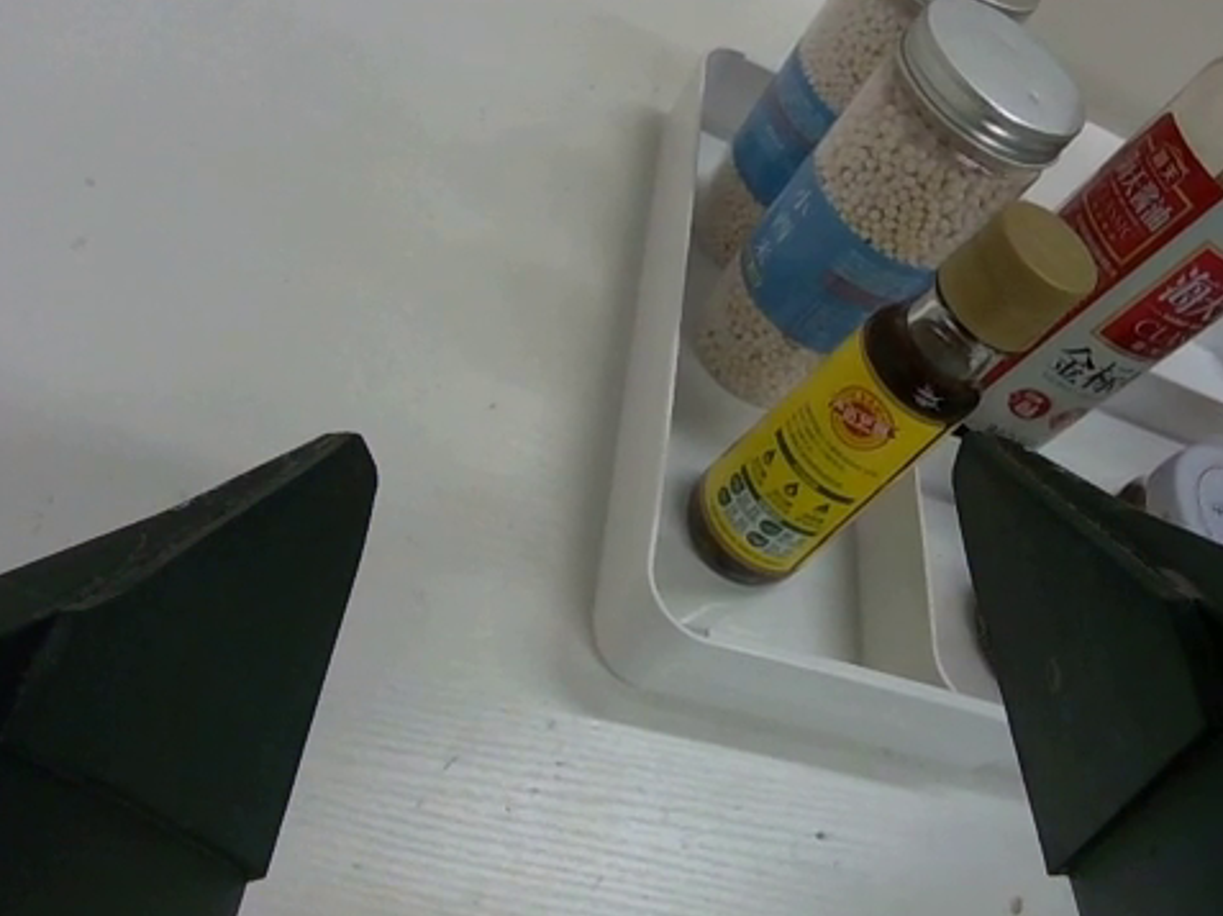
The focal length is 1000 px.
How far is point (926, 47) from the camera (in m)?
0.275
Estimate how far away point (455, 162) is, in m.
0.378
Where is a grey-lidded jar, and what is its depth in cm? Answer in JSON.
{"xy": [970, 106], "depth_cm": 27.0}
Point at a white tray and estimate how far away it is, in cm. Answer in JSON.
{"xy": [919, 688], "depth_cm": 28.1}
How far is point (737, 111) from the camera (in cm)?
44.7
